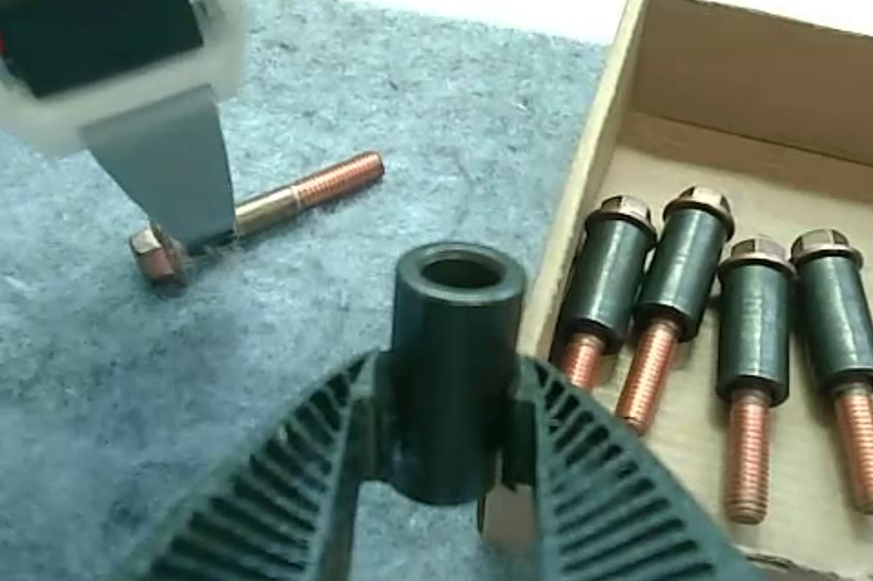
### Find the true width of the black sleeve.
2 cm

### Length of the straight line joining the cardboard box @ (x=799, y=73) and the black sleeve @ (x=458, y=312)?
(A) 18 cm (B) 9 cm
A

